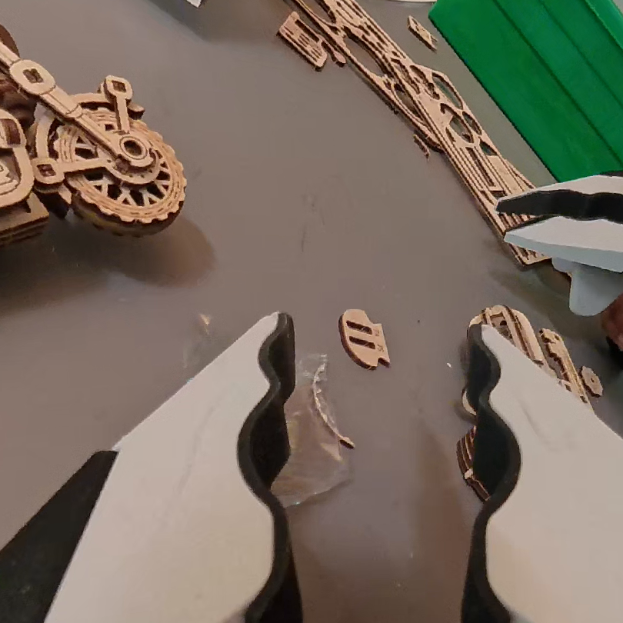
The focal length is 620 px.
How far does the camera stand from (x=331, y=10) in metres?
0.42

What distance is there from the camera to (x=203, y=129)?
0.27m

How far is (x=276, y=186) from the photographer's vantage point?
0.28 meters

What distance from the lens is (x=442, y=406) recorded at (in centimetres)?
25.4

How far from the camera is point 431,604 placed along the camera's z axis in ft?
0.62

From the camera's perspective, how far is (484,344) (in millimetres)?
121

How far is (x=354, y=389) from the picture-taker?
9.05 inches

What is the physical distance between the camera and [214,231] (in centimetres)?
23.7
